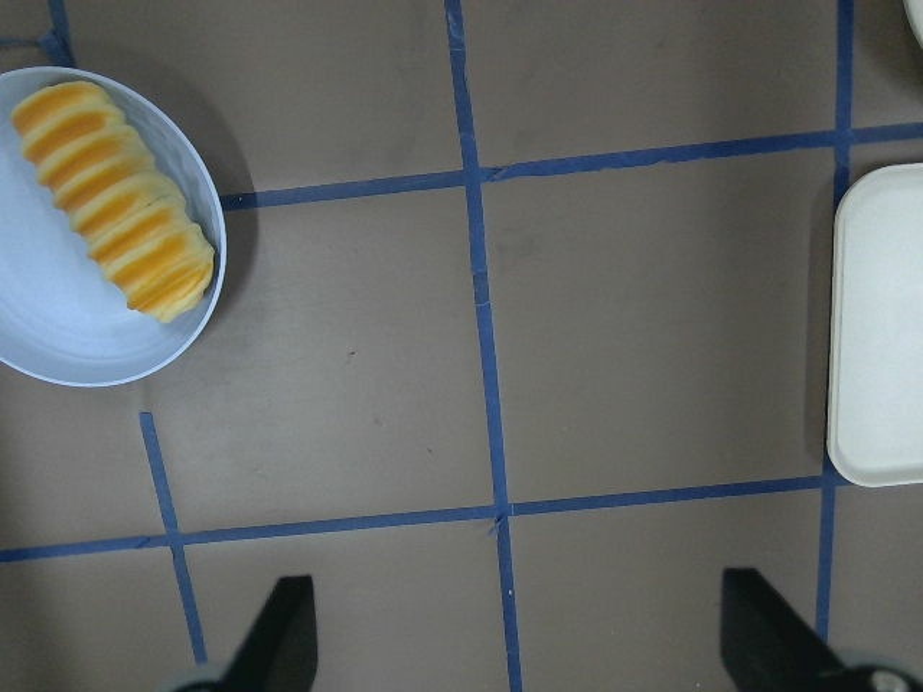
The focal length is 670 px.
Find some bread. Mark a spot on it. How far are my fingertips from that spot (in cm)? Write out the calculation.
Where the fingertips would meet: at (515, 592), depth ≈ 16.0 cm
Bread: at (97, 166), depth ≈ 39.0 cm
Ahead = object depth - fingertip depth = 39.0 - 16.0 = 23.0 cm
Right of the fingertips ≈ -23.0 cm
Down from the fingertips ≈ -16.3 cm
Straight-line distance = √(ahead² + right² + down²) = √(23.0² + (-23.0)² + (-16.3)²) = 36.4 cm
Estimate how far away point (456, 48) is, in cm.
41.2
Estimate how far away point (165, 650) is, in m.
0.522
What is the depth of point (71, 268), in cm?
44.6
